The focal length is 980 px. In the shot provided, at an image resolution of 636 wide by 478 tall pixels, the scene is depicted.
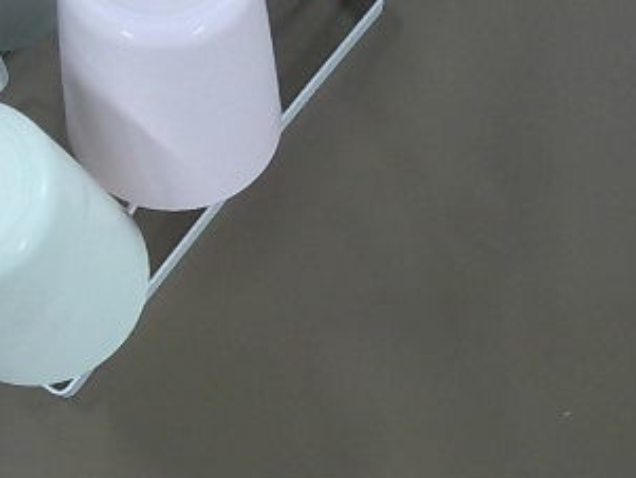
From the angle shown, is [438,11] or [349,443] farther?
[438,11]

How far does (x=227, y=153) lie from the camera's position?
1.080 ft

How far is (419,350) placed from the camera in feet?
1.399

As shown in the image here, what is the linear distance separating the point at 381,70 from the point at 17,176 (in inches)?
8.91

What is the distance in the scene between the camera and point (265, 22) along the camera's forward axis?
1.044 ft

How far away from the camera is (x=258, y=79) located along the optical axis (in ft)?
1.056

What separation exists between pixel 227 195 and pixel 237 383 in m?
0.108

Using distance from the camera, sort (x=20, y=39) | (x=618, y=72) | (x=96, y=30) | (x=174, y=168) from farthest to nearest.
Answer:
(x=618, y=72) → (x=20, y=39) → (x=174, y=168) → (x=96, y=30)

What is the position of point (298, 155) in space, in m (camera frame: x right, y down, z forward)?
(-0.008, -0.037, 0.445)

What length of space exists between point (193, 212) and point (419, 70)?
0.400 ft

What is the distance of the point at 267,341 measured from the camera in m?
0.425

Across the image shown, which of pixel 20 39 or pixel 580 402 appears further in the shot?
pixel 580 402

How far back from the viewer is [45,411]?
0.414 metres

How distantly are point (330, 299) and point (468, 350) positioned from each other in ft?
0.211

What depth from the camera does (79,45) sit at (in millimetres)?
291

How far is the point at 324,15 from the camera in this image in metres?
0.460

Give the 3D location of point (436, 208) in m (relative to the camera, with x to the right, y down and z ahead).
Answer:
(0.053, -0.014, 0.442)

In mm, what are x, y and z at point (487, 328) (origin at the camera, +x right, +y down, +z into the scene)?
(74, 40, 430)

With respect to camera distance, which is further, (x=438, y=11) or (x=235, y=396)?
(x=438, y=11)

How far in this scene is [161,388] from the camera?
16.47 inches

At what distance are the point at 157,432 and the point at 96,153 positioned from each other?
0.449 feet

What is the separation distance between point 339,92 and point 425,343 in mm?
121

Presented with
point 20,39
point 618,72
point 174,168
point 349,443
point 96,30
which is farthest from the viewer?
point 618,72
